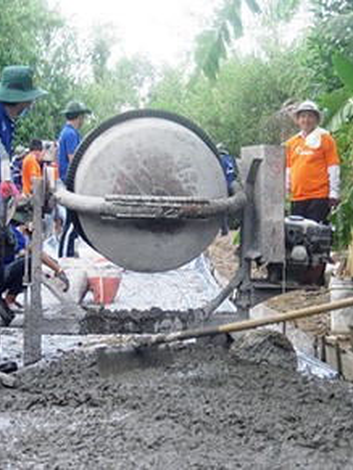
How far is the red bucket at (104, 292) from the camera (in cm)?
794.1
